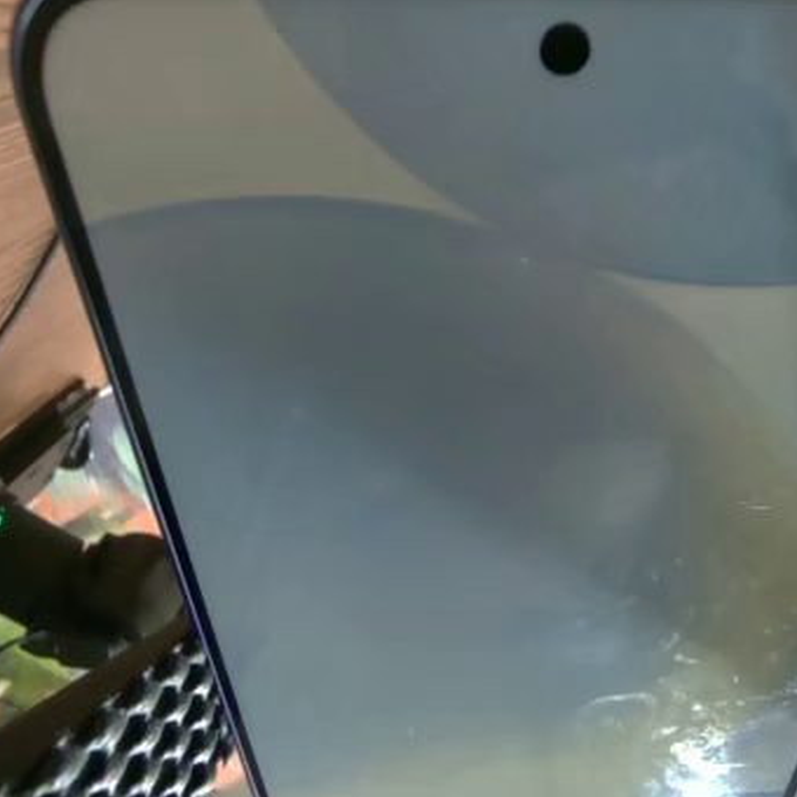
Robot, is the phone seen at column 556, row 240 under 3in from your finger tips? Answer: Yes.
